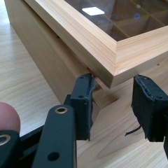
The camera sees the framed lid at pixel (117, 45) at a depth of 9.6 cm.
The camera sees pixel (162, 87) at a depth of 22.0 cm.
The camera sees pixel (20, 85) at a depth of 19.4 cm.
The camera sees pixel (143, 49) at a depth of 9.6 cm.
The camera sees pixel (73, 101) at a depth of 7.3 cm.
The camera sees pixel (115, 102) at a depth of 10.6 cm.
